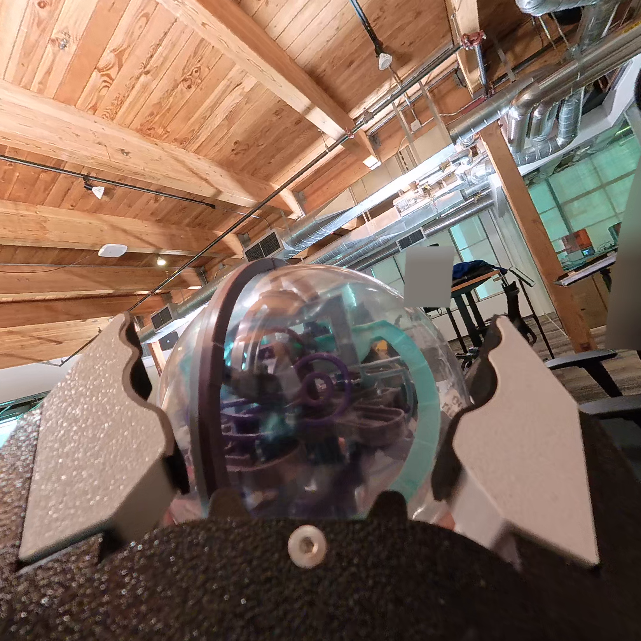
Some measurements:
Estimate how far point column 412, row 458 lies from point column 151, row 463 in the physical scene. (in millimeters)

about 100 millimeters

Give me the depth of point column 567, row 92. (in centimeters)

about 287.4 centimeters

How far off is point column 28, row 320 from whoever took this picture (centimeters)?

about 451.6 centimeters

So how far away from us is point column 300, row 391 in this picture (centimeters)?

about 12.5 centimeters

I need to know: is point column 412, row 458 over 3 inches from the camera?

yes

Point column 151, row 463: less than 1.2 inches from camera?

no

